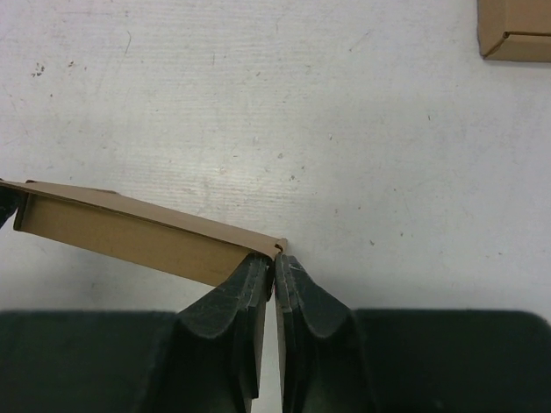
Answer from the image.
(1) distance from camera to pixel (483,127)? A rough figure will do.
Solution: About 10 inches from the camera.
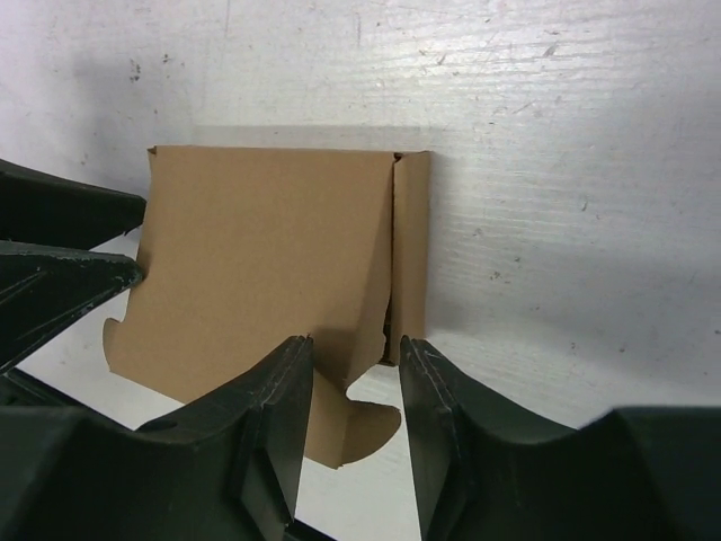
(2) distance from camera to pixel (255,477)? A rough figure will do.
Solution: About 3 inches from the camera.
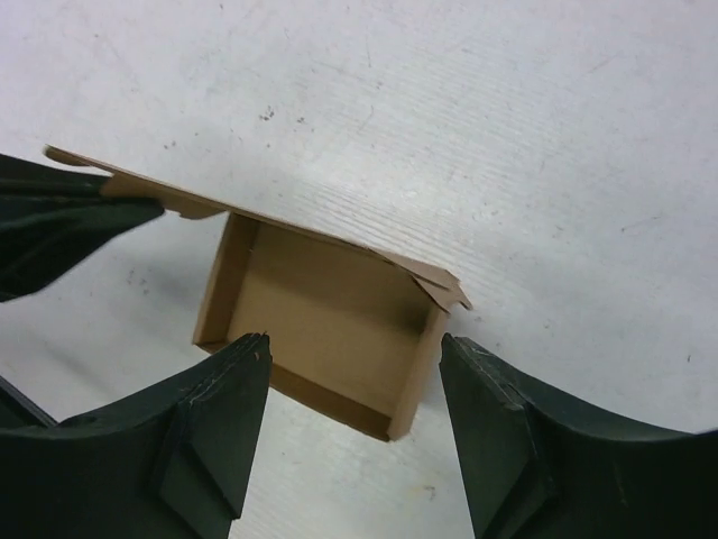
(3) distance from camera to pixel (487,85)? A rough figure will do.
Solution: About 11 inches from the camera.
